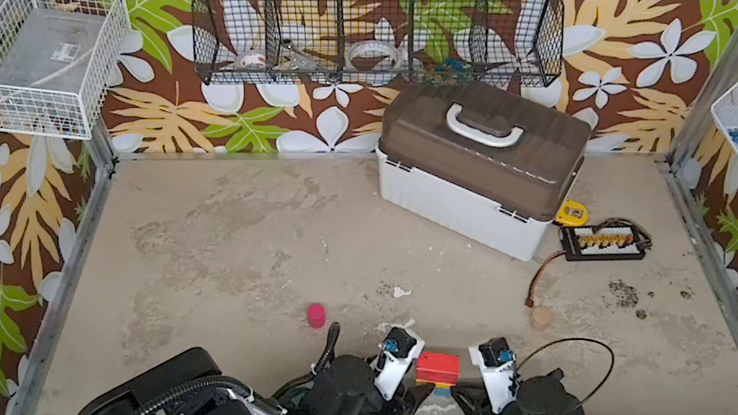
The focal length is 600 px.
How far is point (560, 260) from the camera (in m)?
1.07
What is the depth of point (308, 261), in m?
1.08
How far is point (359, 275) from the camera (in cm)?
104.6
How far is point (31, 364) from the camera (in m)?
0.99
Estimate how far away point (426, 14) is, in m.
0.97
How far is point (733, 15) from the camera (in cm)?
101.9
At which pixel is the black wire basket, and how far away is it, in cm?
(271, 17), 98.0 cm
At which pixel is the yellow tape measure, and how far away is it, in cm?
(572, 213), 111.2 cm
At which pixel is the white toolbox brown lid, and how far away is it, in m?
(488, 165), 0.964 m
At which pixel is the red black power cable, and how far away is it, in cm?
(528, 302), 100.9 cm
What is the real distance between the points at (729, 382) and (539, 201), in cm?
40.4
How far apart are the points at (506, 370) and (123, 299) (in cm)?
65.1
